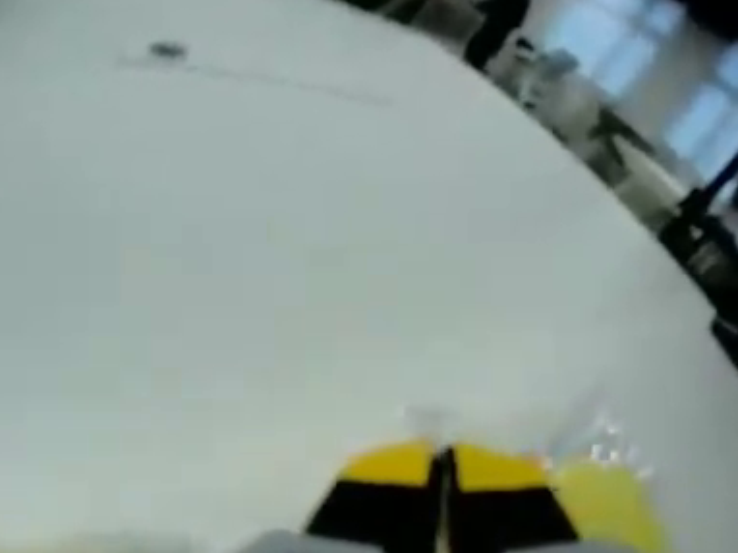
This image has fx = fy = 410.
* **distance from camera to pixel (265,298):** 170 millimeters
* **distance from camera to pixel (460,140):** 416 millimeters
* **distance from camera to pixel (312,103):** 321 millimeters
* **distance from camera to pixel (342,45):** 502 millimeters
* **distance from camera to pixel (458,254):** 255 millimeters
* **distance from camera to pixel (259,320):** 162 millimeters
